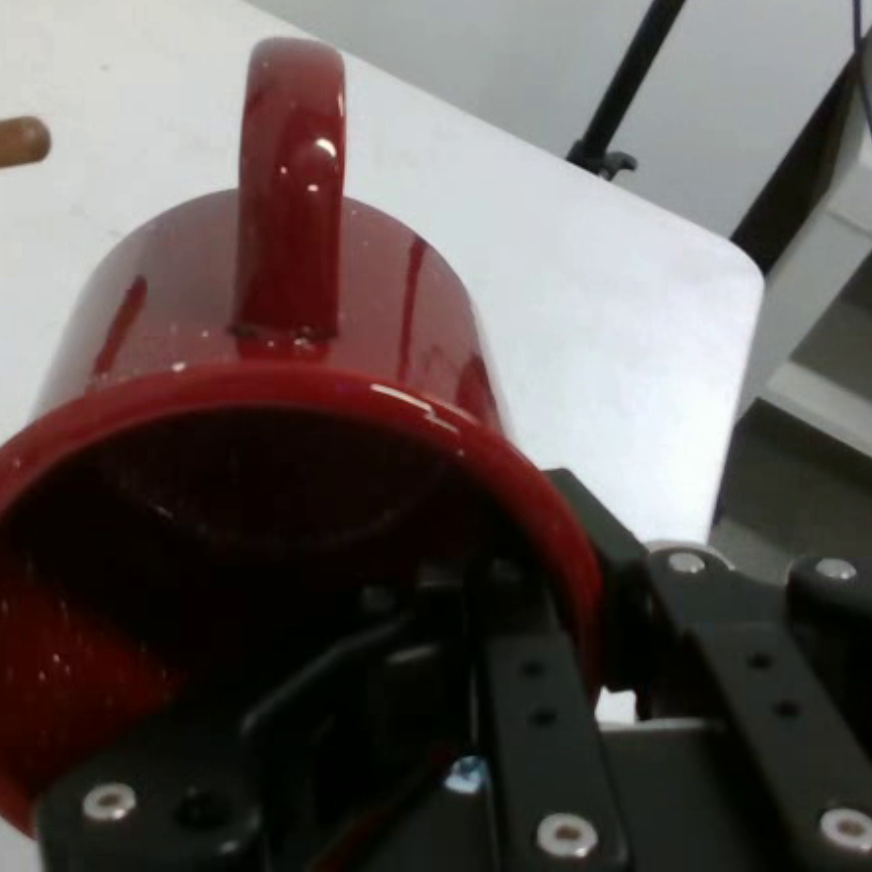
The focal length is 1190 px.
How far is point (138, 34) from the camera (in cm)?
58.3
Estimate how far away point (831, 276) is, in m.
1.00
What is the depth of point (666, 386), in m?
0.52
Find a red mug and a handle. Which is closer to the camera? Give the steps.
Red mug: pixel (264, 430), depth ≈ 22.4 cm
Handle: pixel (294, 93), depth ≈ 13.9 cm
Compare the depths: 13.9 < 22.4
Closer: handle
